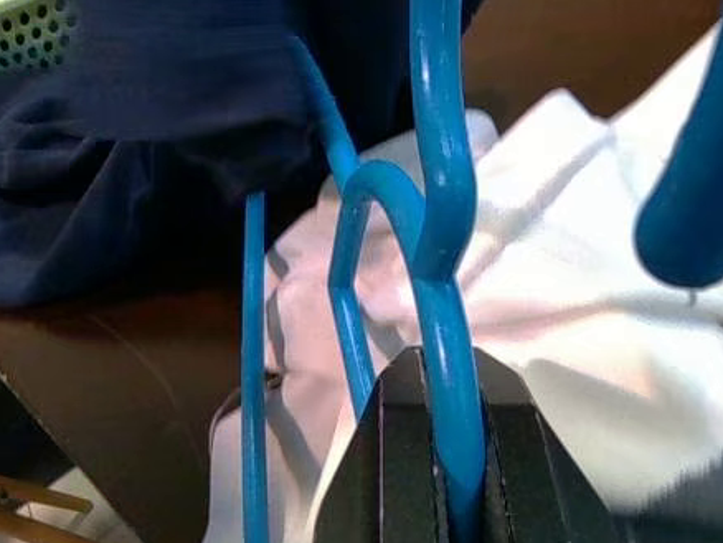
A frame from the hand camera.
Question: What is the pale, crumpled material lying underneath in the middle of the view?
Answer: White cloth

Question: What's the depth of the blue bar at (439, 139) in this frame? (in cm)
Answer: roughly 8.0 centimetres

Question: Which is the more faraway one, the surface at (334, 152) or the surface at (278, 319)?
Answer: the surface at (278, 319)

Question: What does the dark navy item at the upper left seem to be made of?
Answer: It seems to be made of soft woven fabric.

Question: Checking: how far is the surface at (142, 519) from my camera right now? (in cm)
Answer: roughly 21.4 centimetres

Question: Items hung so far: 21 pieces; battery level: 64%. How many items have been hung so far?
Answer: 21 pieces

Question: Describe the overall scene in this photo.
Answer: Several glossy blue bent rods or tubes cross the view, with a dark gripper reaching in from the bottom edge. Behind them are rumpled white cloth and dark navy cloth on a brown surface. Part of a pale green item with holes shows in the top left corner.

